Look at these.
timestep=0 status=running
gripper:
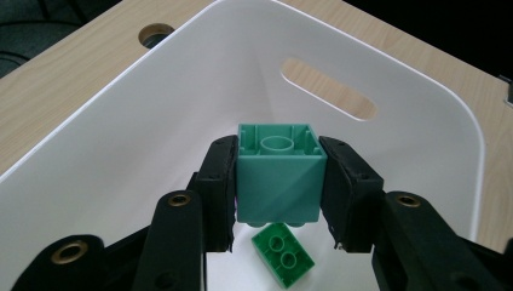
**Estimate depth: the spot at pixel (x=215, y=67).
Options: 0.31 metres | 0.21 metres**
0.21 metres

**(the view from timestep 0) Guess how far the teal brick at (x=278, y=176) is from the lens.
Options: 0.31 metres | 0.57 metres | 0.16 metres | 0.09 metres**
0.09 metres

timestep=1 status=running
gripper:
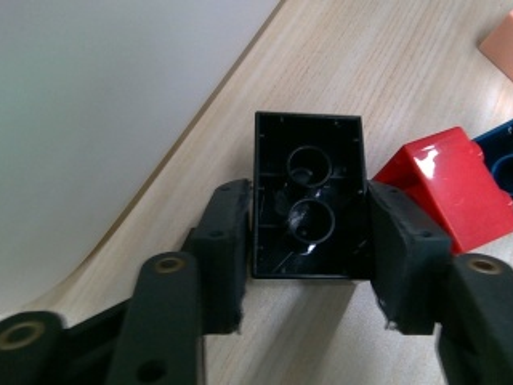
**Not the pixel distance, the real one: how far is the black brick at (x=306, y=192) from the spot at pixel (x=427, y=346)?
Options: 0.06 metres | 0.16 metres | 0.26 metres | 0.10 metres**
0.06 metres

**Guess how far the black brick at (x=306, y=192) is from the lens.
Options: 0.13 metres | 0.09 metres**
0.09 metres

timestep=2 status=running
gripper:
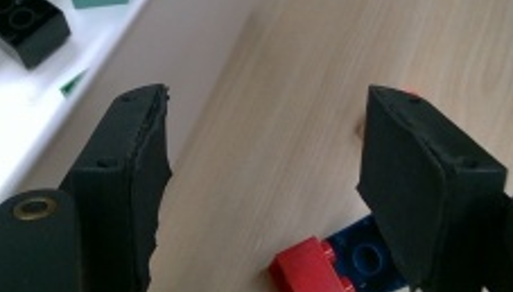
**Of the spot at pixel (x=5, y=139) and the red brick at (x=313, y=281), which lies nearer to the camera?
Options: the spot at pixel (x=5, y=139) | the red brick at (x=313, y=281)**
the red brick at (x=313, y=281)

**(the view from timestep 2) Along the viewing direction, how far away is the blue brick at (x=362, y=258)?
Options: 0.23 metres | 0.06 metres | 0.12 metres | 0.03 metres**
0.23 metres

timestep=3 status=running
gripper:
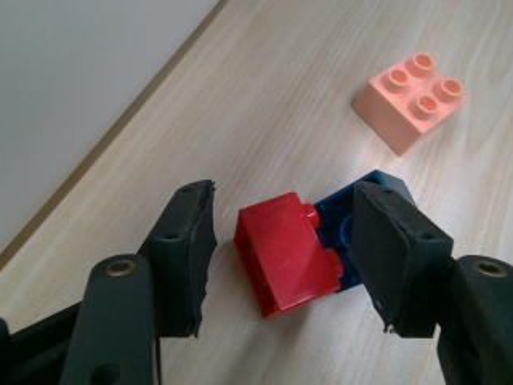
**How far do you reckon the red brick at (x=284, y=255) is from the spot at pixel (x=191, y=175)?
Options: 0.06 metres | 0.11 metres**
0.06 metres

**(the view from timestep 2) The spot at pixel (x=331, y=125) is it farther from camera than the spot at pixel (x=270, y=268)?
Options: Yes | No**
Yes

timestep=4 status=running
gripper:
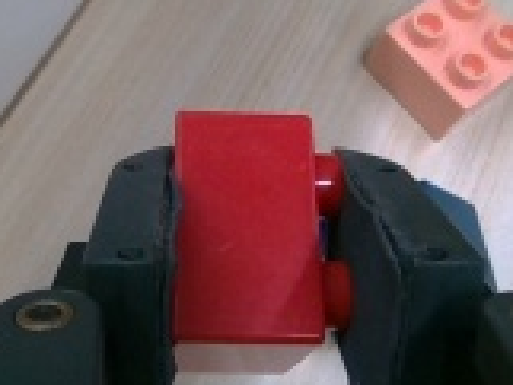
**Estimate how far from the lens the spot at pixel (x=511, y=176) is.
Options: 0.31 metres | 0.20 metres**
0.20 metres

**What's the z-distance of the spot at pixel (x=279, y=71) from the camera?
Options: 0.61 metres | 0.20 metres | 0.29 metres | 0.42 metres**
0.20 metres

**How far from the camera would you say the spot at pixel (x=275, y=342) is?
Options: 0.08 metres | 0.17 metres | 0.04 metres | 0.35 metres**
0.08 metres

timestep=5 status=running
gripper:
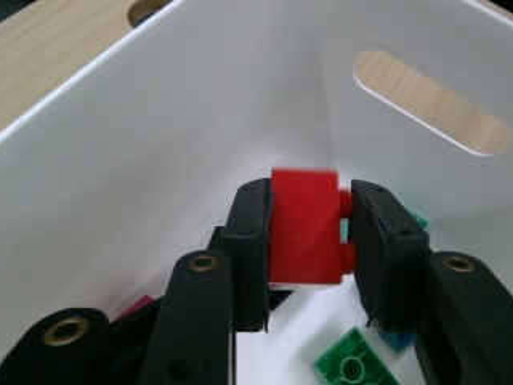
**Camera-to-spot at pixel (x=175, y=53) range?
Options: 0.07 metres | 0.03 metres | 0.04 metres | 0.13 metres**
0.13 metres

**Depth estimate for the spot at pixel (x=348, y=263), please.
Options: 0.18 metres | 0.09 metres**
0.09 metres

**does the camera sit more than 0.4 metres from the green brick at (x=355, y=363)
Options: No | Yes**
No

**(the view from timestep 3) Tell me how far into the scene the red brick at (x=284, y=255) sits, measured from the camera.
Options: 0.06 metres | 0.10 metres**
0.10 metres

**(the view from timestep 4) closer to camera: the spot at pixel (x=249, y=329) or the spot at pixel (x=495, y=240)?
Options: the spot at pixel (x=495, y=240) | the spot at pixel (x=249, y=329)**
the spot at pixel (x=249, y=329)

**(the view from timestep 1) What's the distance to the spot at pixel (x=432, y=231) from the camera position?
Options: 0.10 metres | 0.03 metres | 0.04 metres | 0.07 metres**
0.07 metres

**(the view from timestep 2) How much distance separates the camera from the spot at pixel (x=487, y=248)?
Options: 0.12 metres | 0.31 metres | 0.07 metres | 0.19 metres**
0.07 metres

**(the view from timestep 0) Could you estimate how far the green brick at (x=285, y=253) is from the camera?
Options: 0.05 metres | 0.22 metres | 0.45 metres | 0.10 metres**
0.22 metres

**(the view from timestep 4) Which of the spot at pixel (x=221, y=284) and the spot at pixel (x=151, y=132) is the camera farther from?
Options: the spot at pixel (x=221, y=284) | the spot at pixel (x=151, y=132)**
the spot at pixel (x=151, y=132)

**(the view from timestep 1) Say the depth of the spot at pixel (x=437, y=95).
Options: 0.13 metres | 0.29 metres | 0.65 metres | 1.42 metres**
0.13 metres

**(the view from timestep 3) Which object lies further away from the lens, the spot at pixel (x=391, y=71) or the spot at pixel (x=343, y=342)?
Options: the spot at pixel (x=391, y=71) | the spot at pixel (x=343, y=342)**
the spot at pixel (x=391, y=71)

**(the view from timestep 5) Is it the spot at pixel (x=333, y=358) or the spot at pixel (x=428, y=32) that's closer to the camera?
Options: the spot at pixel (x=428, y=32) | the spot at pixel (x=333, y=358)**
the spot at pixel (x=428, y=32)

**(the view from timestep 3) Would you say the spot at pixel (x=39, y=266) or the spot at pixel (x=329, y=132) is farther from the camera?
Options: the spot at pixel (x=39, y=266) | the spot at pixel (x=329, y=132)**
the spot at pixel (x=329, y=132)

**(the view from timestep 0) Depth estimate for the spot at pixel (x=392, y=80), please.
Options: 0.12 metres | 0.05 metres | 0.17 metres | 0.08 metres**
0.17 metres

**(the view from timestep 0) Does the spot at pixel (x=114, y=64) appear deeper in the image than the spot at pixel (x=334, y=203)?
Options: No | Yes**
Yes

